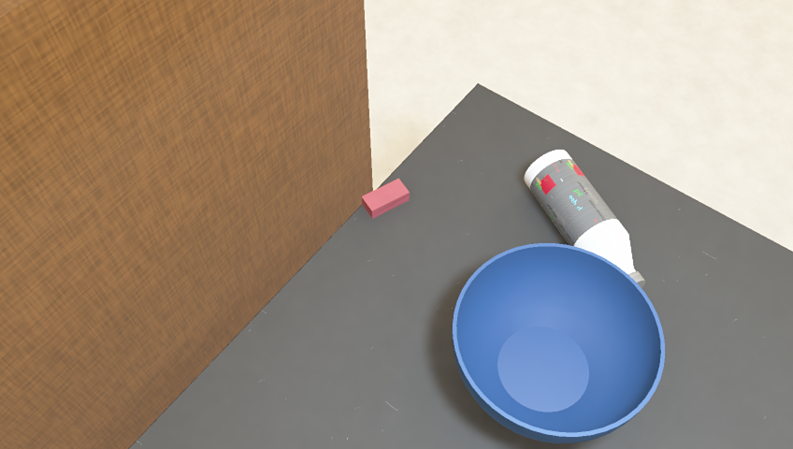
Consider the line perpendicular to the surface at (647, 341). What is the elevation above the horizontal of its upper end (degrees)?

~13°

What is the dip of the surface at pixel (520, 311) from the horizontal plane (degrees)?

~40°

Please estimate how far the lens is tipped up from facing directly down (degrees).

~33°

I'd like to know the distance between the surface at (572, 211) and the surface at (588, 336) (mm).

~144 millimetres

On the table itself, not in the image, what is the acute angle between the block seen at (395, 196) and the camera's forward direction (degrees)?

~59°

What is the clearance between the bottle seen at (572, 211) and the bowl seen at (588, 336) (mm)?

~27 millimetres

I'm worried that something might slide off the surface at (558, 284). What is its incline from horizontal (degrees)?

~56°

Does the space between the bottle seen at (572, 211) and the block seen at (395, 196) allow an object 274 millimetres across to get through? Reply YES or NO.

NO

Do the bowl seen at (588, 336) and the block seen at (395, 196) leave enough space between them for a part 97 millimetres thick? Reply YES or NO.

YES

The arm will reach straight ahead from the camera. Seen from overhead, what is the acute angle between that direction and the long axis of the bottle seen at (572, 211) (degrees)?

~25°

